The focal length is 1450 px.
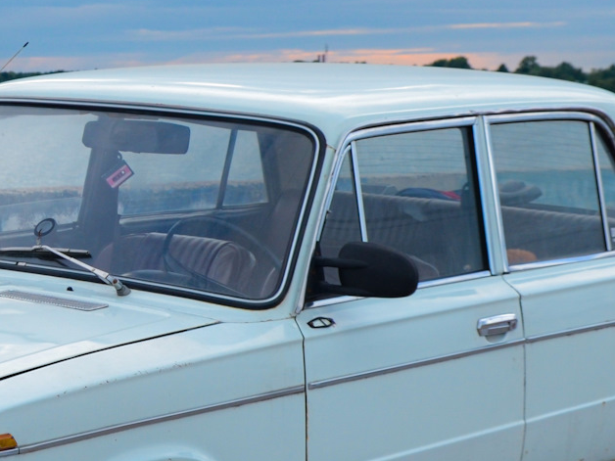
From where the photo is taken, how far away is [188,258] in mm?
4412

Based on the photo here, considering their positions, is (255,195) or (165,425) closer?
(165,425)

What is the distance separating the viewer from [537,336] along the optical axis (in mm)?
5106

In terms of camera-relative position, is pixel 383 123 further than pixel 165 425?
Yes

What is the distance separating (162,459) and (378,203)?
1320 millimetres

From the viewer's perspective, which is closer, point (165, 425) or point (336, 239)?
point (165, 425)

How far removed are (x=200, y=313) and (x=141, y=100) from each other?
0.96 m

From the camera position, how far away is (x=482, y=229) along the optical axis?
5.10 meters

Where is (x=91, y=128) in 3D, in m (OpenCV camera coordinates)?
(-0.73, -0.35, 4.86)

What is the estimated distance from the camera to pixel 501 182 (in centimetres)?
522

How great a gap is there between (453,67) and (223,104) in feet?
5.50

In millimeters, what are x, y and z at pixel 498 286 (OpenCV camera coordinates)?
(641, 190, 5039)

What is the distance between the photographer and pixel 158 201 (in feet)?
15.4

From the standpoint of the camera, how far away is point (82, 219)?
4665 mm

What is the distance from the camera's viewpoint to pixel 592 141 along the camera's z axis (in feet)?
19.1

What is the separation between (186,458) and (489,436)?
1.41 metres

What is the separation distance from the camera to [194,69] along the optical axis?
17.8ft

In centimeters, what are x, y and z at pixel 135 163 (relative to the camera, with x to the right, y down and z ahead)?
(-56, -22, 475)

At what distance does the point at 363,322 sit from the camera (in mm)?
4443

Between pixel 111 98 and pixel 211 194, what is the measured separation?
537mm

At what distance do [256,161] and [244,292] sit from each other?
492 millimetres
